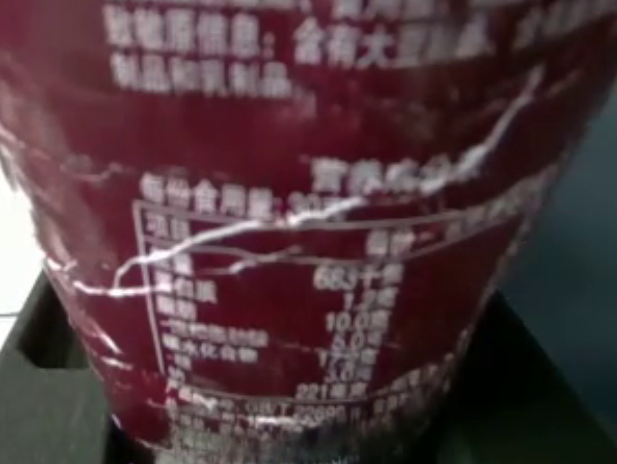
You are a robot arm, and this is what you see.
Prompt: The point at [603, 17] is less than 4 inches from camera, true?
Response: Yes.

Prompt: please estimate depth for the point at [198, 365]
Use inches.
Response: It's roughly 2.5 inches from the lens.

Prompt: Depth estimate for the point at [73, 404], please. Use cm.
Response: That's 8.0 centimetres.

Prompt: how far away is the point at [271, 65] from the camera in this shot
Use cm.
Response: Roughly 4.1 centimetres.

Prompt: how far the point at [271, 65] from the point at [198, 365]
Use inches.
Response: About 1.3 inches.

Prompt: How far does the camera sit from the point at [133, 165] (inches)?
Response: 1.9 inches from the camera.

